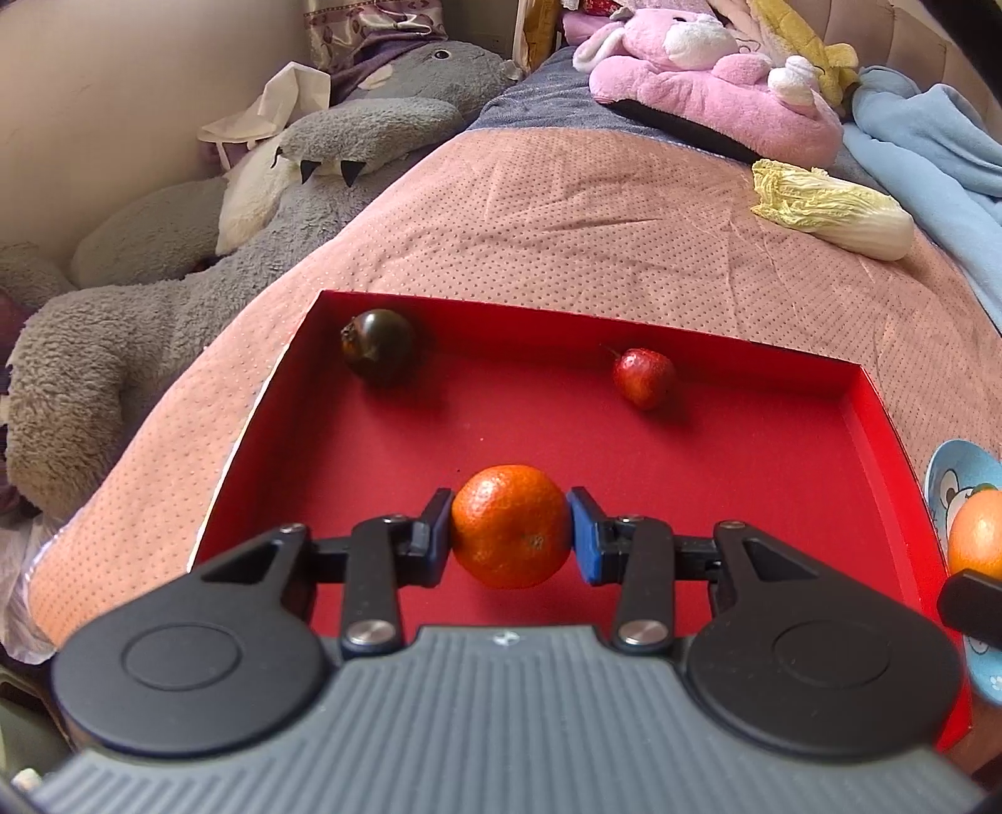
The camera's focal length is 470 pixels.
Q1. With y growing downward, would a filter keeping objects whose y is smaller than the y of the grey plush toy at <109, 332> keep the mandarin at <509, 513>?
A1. no

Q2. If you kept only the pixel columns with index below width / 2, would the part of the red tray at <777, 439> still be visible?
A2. no

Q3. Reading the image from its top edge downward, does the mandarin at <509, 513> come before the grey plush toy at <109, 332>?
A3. no

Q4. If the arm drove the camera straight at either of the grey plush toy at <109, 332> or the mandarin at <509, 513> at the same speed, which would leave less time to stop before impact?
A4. the mandarin

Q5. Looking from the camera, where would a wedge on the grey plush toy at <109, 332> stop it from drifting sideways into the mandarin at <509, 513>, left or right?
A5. right

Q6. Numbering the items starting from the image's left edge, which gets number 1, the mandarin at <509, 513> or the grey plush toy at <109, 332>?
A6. the grey plush toy

